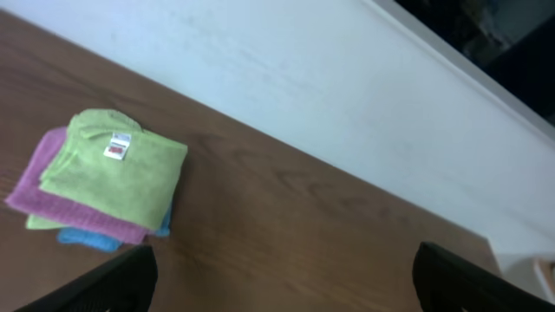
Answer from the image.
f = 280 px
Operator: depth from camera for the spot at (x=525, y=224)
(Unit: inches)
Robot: Depth: 38.8 in.
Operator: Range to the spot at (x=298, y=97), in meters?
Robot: About 0.662 m.
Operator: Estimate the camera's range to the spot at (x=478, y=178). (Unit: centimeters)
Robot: It's about 82.9 cm away.
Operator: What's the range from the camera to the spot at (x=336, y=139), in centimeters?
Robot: 75.3 cm, roughly.
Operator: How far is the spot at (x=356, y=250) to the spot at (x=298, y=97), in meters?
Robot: approx 0.385 m
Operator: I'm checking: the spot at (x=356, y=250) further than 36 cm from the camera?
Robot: Yes.
